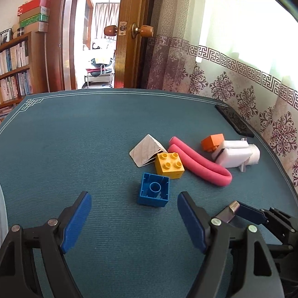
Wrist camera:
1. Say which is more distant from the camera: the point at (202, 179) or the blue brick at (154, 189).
The farther one is the point at (202, 179).
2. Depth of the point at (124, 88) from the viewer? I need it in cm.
Approximately 42.0 cm.
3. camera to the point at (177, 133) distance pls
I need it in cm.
27.4 cm from the camera.
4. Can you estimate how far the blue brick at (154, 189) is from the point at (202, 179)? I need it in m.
Just about 0.084 m.
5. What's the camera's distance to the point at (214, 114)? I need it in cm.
39.5 cm from the camera.
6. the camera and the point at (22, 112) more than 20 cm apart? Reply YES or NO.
YES.
